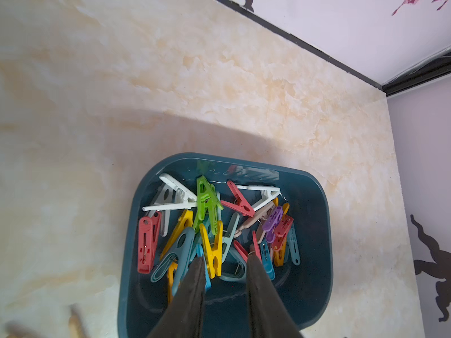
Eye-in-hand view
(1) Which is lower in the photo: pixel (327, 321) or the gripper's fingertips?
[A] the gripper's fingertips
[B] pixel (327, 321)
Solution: B
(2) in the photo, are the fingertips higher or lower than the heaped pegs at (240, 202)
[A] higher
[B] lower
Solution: B
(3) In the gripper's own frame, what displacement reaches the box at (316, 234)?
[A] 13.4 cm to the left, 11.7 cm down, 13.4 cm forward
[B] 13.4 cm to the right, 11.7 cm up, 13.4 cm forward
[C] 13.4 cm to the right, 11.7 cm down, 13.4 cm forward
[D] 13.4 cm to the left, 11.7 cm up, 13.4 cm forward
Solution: C
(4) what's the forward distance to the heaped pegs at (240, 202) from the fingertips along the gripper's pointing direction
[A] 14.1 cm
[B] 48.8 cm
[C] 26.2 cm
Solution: A
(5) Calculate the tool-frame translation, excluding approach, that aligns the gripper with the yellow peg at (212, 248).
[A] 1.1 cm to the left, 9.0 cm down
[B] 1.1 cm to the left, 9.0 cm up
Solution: A
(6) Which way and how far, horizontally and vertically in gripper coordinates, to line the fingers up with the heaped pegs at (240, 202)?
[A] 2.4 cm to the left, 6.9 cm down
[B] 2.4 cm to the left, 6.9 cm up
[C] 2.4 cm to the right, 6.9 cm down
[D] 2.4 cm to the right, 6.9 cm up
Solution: C
